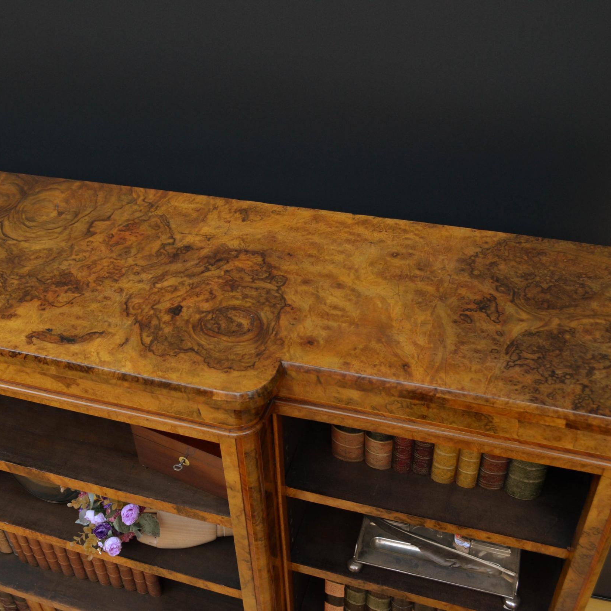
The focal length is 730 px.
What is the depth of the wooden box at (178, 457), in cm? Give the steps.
Endpoints: (131, 425), (227, 497)
Physical size: about 24.2 cm
Apparent size = sqrt((227 - 131)^2 + (497 - 425)^2) = 120 px
Depth = focal length * physical size / apparent size = 730 * 24.2 / 120 = 147.2 cm
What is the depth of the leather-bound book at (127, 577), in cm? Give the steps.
Endpoints: (123, 565), (131, 590)
Physical size: about 7.2 cm
Apparent size = sqrt((131 - 123)^2 + (590 - 565)^2) = 26 px
Depth = focal length * physical size / apparent size = 730 * 7.2 / 26 = 202.2 cm
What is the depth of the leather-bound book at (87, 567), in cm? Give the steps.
Endpoints: (84, 554), (93, 581)
Physical size: about 7.9 cm
Apparent size = sqrt((93 - 84)^2 + (581 - 554)^2) = 28 px
Depth = focal length * physical size / apparent size = 730 * 7.9 / 28 = 206.0 cm
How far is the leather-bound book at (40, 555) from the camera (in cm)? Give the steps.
Endpoints: (31, 537), (45, 569)
Physical size: about 9.6 cm
Apparent size = sqrt((45 - 31)^2 + (569 - 537)^2) = 35 px
Depth = focal length * physical size / apparent size = 730 * 9.6 / 35 = 200.2 cm
